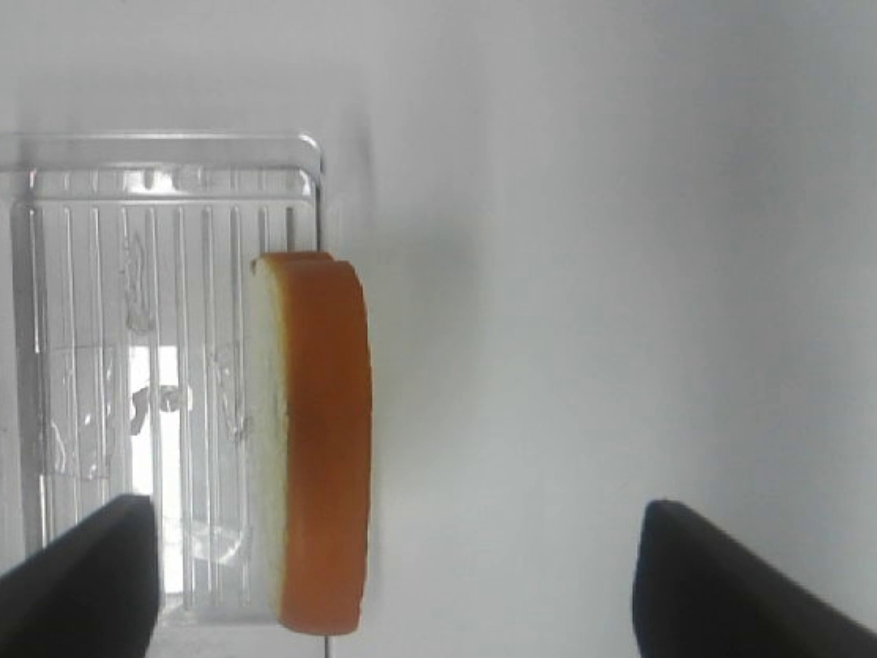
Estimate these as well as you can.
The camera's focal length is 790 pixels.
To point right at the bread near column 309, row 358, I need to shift 19 mm left and 9 mm up.
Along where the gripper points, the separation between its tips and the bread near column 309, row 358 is 60 mm.
